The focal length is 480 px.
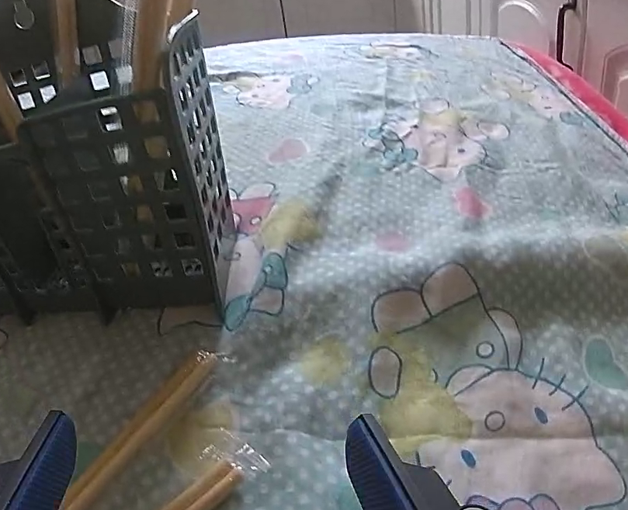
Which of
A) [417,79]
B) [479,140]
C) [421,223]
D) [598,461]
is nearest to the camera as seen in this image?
[598,461]

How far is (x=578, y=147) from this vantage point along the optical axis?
0.319m

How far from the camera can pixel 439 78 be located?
439 millimetres

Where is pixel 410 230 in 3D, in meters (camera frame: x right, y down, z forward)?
(0.051, -0.014, 0.250)

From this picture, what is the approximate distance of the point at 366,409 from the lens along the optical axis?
0.560 ft

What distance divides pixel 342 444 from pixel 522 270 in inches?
4.65

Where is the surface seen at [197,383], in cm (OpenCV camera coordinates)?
(-4.5, 5.1, 18.0)

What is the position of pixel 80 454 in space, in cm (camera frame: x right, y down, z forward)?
(-8.7, 7.6, 15.4)

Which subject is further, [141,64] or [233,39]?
[233,39]

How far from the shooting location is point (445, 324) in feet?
0.648

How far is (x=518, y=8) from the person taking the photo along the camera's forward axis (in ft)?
2.241

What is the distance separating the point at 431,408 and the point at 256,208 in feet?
0.514

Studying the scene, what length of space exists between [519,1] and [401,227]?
2.203 feet

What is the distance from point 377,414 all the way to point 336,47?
472mm

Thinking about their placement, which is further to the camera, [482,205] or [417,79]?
[417,79]

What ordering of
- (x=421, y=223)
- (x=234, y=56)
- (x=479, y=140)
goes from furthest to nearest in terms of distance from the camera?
(x=234, y=56), (x=479, y=140), (x=421, y=223)

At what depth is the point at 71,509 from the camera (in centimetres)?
13.1

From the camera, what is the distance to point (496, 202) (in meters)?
0.265

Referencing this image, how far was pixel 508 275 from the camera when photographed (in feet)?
0.687

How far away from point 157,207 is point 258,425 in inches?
3.65

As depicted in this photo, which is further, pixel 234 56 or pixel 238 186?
pixel 234 56

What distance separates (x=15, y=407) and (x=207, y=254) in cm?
11.0

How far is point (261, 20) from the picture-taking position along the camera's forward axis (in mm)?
1592
